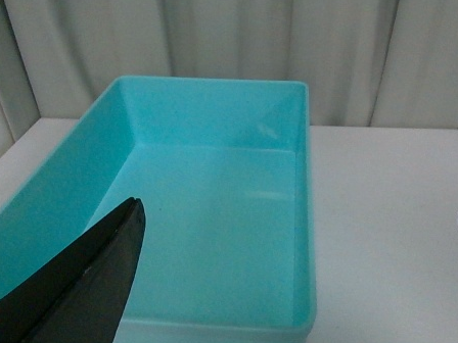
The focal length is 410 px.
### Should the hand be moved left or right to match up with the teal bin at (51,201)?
Left

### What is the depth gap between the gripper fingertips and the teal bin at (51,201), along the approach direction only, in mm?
203 mm

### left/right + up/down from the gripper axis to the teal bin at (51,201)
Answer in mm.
203 mm to the left, 183 mm down

